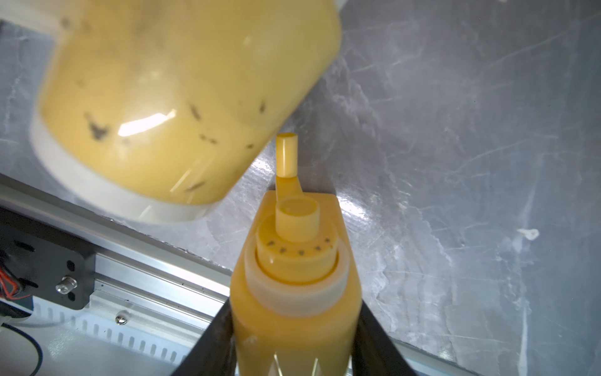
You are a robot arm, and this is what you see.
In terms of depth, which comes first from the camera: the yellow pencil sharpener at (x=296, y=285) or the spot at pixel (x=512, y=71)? yellow pencil sharpener at (x=296, y=285)
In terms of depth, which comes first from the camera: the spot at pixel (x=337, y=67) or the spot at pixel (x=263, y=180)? spot at pixel (x=337, y=67)
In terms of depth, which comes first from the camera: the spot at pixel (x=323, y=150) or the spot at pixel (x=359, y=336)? spot at pixel (x=359, y=336)
